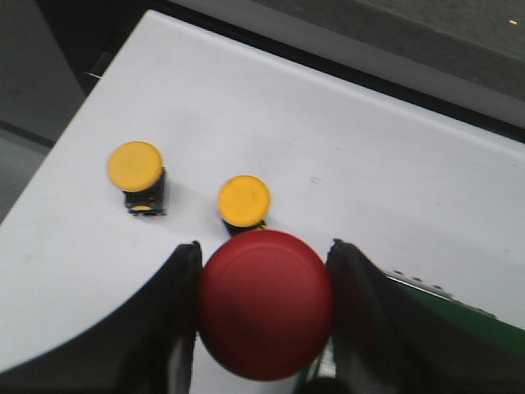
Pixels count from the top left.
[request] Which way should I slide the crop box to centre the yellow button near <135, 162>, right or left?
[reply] left
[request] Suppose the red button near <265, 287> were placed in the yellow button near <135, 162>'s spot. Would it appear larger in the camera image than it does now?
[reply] no
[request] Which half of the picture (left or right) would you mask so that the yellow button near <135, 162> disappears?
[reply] left
